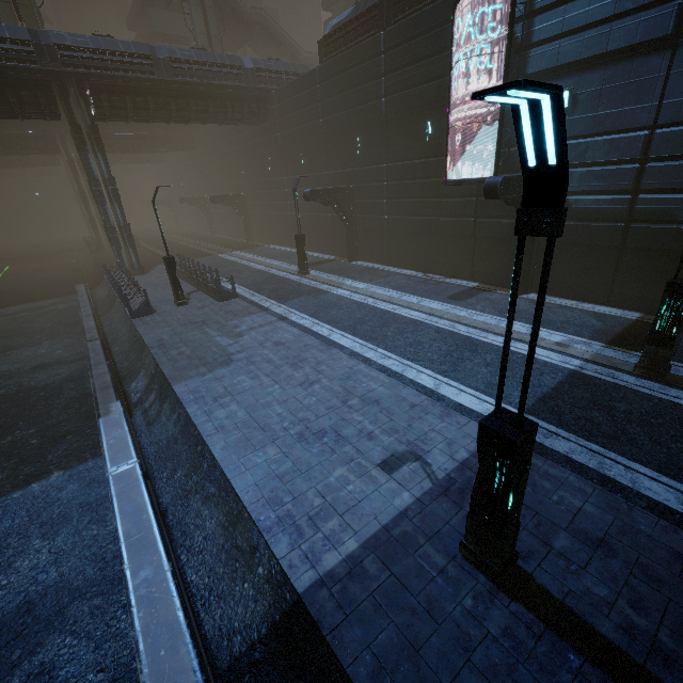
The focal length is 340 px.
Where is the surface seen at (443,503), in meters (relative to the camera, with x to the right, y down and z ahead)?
(1.77, 2.81, 5.94)

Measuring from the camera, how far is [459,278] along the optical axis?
60.8 feet

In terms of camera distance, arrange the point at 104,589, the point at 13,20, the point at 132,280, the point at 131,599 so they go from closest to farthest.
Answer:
the point at 131,599 < the point at 104,589 < the point at 132,280 < the point at 13,20

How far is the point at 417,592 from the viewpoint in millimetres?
4688

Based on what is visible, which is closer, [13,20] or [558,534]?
[558,534]

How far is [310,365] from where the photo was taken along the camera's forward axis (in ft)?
35.5

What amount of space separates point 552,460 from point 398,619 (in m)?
4.20

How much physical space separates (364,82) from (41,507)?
23.1 metres

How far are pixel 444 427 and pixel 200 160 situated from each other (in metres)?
47.4

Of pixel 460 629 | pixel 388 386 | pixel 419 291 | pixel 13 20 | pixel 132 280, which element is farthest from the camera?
pixel 13 20

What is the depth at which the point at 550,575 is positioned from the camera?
4.76 m

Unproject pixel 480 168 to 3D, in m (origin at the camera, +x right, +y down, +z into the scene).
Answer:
(6.31, -7.86, 15.48)

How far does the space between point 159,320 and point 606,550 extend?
16943 mm

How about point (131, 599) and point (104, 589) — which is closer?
point (131, 599)

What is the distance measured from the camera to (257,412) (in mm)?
8766

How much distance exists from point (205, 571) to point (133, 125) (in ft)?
141

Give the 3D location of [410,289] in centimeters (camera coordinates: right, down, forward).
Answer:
(348, -262, 1728)

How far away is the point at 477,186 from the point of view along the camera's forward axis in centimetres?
1595

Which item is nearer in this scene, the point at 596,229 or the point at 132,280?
the point at 596,229

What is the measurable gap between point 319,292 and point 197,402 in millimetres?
9994

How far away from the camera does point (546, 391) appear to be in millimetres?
8648

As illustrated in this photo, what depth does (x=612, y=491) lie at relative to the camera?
5.89 m

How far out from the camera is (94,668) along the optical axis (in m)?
5.09
